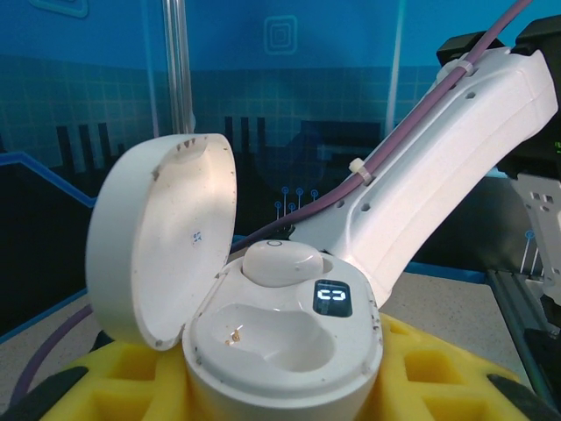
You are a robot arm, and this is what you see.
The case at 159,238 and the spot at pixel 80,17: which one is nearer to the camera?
The case at 159,238 is closest.

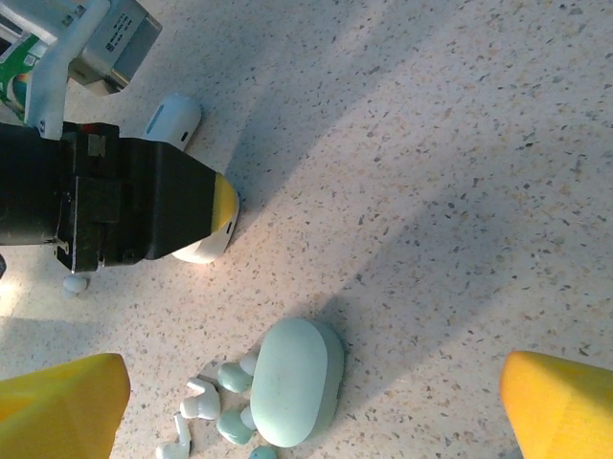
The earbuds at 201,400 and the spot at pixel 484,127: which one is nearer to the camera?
The spot at pixel 484,127 is closest.

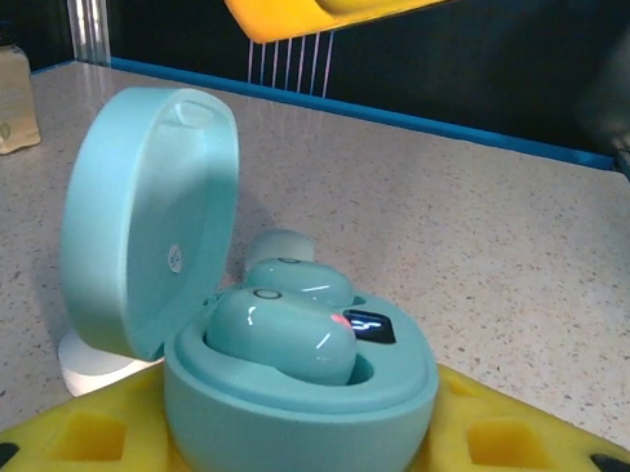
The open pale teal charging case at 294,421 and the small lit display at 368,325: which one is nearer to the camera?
The open pale teal charging case is closest.

